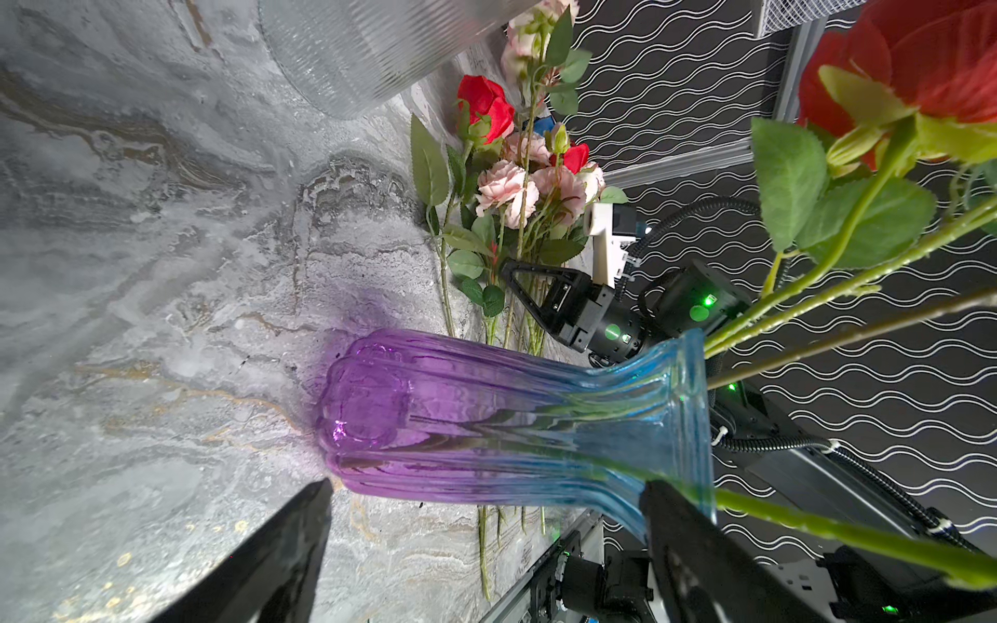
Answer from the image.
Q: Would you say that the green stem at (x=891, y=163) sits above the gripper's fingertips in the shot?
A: Yes.
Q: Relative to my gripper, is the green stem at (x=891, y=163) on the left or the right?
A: Right.
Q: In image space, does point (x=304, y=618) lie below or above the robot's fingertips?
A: Below.
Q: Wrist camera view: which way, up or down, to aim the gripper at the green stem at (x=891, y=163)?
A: Up.
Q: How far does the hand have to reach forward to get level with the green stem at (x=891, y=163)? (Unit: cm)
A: 7.9cm.
